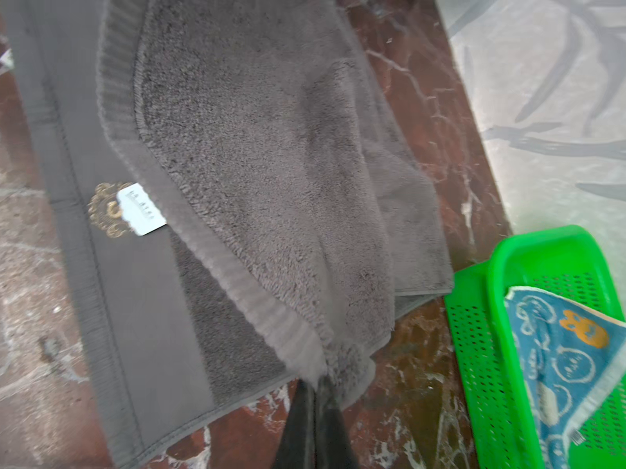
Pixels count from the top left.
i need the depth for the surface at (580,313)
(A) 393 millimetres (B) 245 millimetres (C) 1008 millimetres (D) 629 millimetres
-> (A) 393 millimetres
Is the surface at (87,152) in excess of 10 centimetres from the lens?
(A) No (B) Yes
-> (B) Yes
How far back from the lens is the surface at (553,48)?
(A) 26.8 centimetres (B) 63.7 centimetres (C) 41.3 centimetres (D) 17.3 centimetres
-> (C) 41.3 centimetres
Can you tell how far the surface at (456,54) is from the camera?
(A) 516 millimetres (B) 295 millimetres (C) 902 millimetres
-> (A) 516 millimetres
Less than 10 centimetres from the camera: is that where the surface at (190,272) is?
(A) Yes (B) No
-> (B) No
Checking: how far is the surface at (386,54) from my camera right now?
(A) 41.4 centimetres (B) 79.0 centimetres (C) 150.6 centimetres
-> (A) 41.4 centimetres
